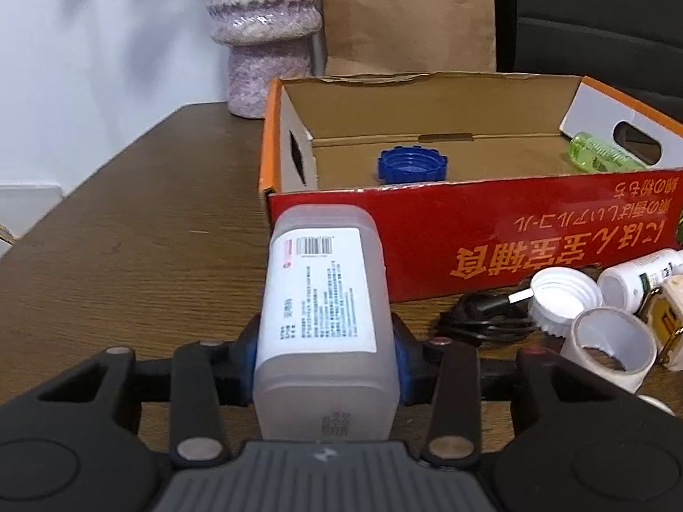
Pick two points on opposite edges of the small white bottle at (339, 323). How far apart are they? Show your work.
True size ≈ 3.6 cm
Edge pixels: (260, 323), (391, 323)
Size in the image = 391 - 260 = 131 px
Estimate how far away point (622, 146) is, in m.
0.329
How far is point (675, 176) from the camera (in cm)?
19.3
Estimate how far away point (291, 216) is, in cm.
16.0
